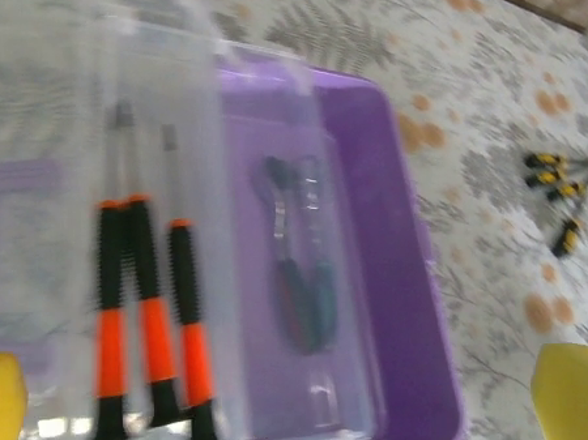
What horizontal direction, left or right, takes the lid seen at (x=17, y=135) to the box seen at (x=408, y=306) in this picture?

right

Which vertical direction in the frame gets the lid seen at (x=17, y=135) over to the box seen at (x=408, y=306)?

down

